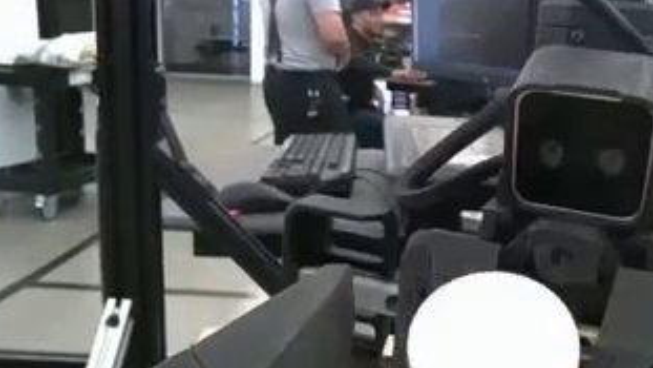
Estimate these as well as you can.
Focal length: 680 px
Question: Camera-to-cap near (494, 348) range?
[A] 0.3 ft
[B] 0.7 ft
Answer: [A] 0.3 ft

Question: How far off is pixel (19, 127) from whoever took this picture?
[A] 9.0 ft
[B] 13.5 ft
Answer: [B] 13.5 ft

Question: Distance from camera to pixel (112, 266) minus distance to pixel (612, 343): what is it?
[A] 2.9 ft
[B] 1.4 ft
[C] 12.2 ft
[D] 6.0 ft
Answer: [B] 1.4 ft

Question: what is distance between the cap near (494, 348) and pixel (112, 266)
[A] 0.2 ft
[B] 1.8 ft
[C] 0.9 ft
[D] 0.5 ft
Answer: [B] 1.8 ft

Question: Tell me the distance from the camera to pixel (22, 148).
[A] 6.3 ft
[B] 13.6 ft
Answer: [B] 13.6 ft

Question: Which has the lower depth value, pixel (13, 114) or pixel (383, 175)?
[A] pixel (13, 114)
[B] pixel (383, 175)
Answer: [B] pixel (383, 175)

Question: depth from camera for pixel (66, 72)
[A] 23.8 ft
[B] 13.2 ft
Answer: [B] 13.2 ft

